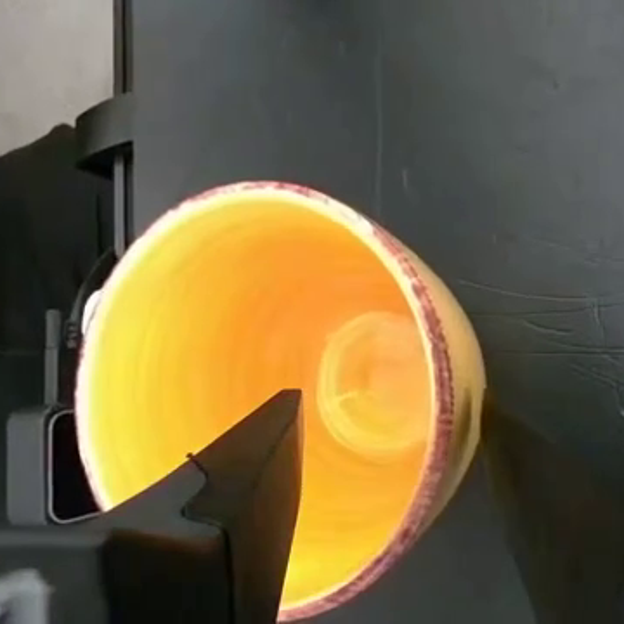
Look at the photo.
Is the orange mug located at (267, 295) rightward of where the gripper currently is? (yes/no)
no
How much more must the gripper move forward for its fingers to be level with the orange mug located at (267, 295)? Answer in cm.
5.2
